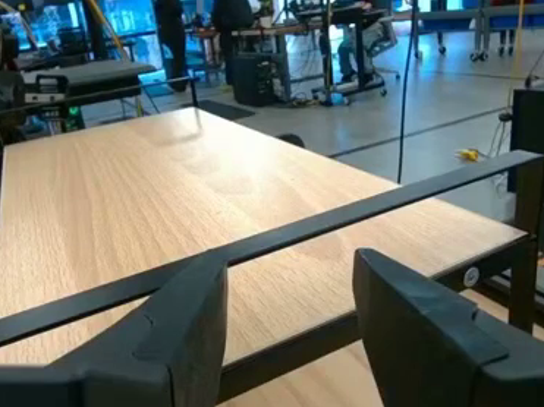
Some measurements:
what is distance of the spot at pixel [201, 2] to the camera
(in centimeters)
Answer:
~496.4 cm
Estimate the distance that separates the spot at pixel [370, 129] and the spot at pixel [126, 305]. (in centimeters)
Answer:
~391.2 cm
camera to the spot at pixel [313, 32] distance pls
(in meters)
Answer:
~4.910 m
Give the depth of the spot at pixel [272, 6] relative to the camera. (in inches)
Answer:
~195.2 in
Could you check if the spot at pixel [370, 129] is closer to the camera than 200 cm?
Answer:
No
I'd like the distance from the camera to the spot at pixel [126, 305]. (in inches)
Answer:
~6.7 in
